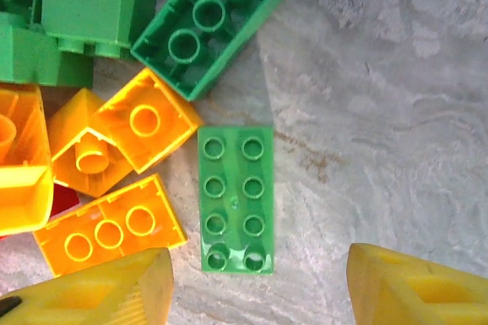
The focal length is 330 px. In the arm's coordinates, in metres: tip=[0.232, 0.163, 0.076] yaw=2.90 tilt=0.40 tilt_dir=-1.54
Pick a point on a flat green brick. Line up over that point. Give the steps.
Flat green brick: pixel (235, 197)
Going straight down, the gripper lands at: (272, 215)
Gap right in the picture ≈ -0.015 m
Gap up in the picture ≈ 0.009 m
Picture right, in the arm's axes = (cos(yaw), sin(yaw)) = (cos(2.90), sin(2.90)) = (-0.971, 0.239)
Picture up, in the arm's axes = (-sin(yaw), cos(yaw)) = (-0.239, -0.971)
Move = gap right × picture right + gap up × picture up = -0.015 × (-0.971, 0.239) + 0.009 × (-0.239, -0.971) = (0.012, -0.012) m
Goal = tip + move = (0.232, 0.163) + (0.012, -0.012) = (0.244, 0.151) m
Length of the move = √(0.012² + (-0.012)²) = 0.017 m
Lined up before the move (within 0.02 m)? 0.017 < 0.02, so yes
